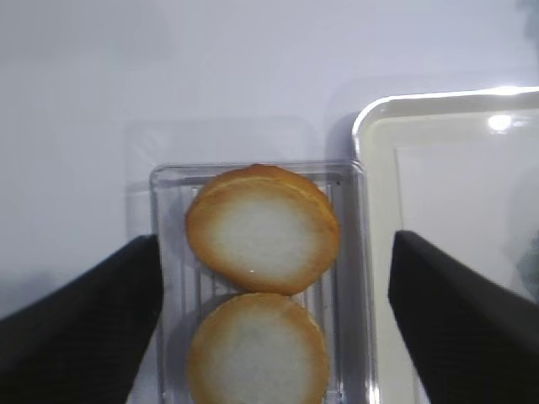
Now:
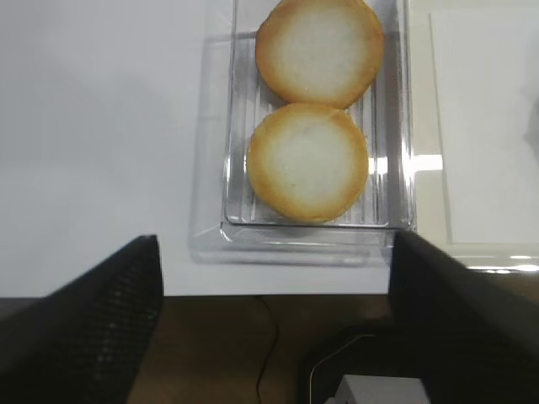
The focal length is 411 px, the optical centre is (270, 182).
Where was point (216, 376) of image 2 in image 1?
hidden
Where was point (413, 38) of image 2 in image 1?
[379, 179]
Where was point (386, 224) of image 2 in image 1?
out of view
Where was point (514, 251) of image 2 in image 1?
out of view
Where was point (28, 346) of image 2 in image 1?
on the gripper
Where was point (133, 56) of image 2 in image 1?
[42, 214]
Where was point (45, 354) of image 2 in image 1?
on the gripper
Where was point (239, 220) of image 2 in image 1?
out of view
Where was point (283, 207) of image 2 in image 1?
out of view
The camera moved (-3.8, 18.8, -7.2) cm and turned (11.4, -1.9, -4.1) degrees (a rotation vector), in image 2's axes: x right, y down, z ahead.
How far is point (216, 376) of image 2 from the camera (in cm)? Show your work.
Match in image 1: hidden, so can't triangulate
Depth ~ 112.1 cm
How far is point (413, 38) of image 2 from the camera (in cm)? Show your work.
Match in image 1: (379, 179)
Lens distortion: small
With the camera's turn undone = (379, 179) rotated by (-11.4, 1.9, 4.1) degrees = (393, 271)
Shift in y = 271 - 38 = 233 px
Pixels from centre = 271 - 182 = 89 px
Depth = (focal length * move down - pixels from centre * move ahead) / shift = (411 * 18.8 - 89 * (-7.2)) / 233 = (7726.8 - (-640.8)) / 233 = 8367.6 / 233 = 35.9 cm
